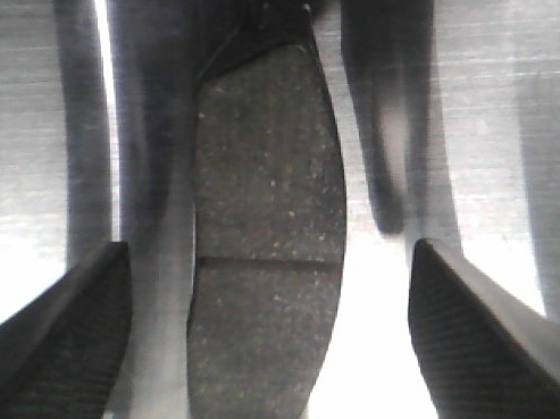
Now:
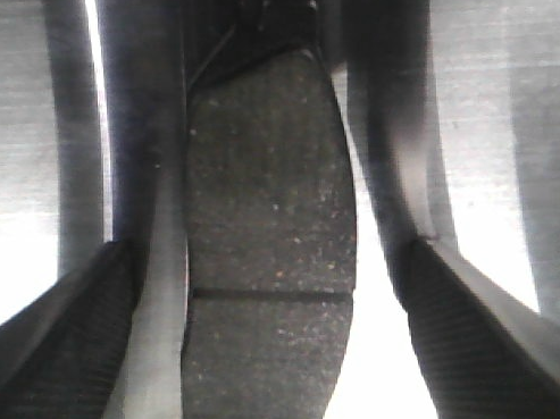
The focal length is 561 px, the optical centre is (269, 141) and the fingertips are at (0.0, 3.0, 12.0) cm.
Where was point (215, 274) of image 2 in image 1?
[218, 244]
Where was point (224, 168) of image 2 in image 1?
[228, 148]
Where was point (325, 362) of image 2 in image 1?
[317, 328]
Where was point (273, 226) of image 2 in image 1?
[270, 200]
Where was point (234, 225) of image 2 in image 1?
[236, 199]
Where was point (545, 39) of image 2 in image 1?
[554, 32]
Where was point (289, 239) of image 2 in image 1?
[284, 212]
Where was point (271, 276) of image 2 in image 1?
[268, 246]
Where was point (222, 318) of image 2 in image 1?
[224, 285]
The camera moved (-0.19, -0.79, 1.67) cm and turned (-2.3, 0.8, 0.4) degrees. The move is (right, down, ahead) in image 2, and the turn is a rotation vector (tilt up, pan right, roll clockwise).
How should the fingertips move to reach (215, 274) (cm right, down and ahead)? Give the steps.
Match in image 1: (218, 244)
Lens distortion: small
Without the rotation = (218, 244) rotated by (2.3, -0.8, -0.4) degrees = (211, 221)
Disparity in y = 221 − 274 = -53 px
Pixels from centre = 221 − 141 = 80 px
Depth = (focal length × move down − pixels from centre × move ahead) ÷ disparity = (561 × (-0.79) − 80 × 1.67) ÷ (-53) = (-443.19 − 133.6) ÷ (-53) = -576.79 ÷ (-53) = 10.9 cm
Right of the camera = (x − centre x) × depth ÷ focal length = (215 − 269) × 10.9 ÷ 561 = -1.0 cm
Down from the camera = (y − centre y) × depth ÷ focal length = (274 − 141) × 10.9 ÷ 561 = 2.6 cm
Offset = (right, down, depth) − fingertips = (-1.0, 2.6, 10.9) − (0.0, 3.0, 12.0) = (-1.0, -0.4, -1.1) cm
Between the fingers? yes
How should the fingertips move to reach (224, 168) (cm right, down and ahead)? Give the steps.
Match in image 1: (228, 148)
Lens distortion: small
Without the rotation = (228, 148) rotated by (2.3, -0.8, -0.4) degrees = (220, 126)
Disparity in y = 126 − 168 = -42 px
Pixels from centre = 126 − 141 = -15 px
Depth = (focal length × move down − pixels from centre × move ahead) ÷ disparity = (561 × (-0.79) − (-15) × 1.67) ÷ (-42) = (-443.19 − (-25.05)) ÷ (-42) = -418.14 ÷ (-42) = 10.0 cm
Right of the camera = (x − centre x) × depth ÷ focal length = (224 − 269) × 10.0 ÷ 561 = -0.8 cm
Down from the camera = (y − centre y) × depth ÷ focal length = (168 − 141) × 10.0 ÷ 561 = 0.5 cm
Offset = (right, down, depth) − fingertips = (-0.8, 0.5, 10.0) − (0.0, 3.0, 12.0) = (-0.8, -2.5, -2.0) cm
Between the fingers? no
